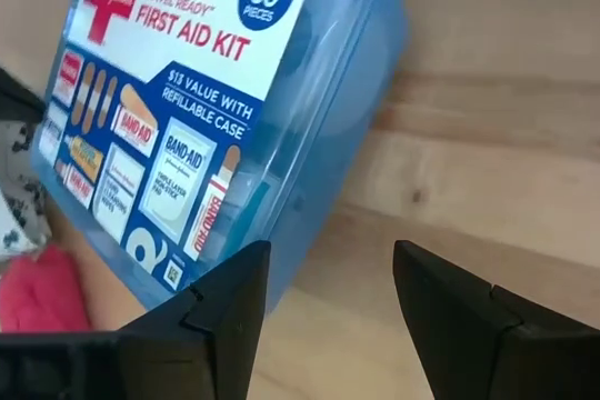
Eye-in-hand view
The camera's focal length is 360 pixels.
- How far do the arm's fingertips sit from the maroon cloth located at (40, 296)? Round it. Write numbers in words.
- eight inches
